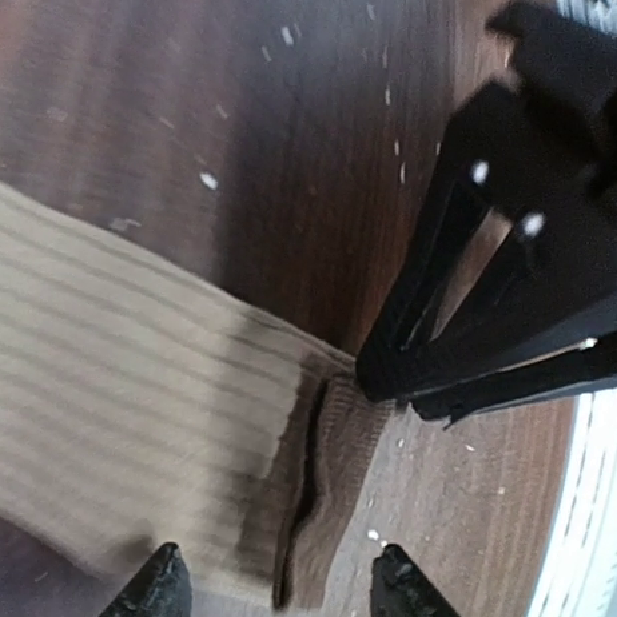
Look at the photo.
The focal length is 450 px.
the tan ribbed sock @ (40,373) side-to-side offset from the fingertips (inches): left 2
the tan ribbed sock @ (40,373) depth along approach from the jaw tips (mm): 22
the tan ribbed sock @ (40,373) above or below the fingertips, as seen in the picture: above
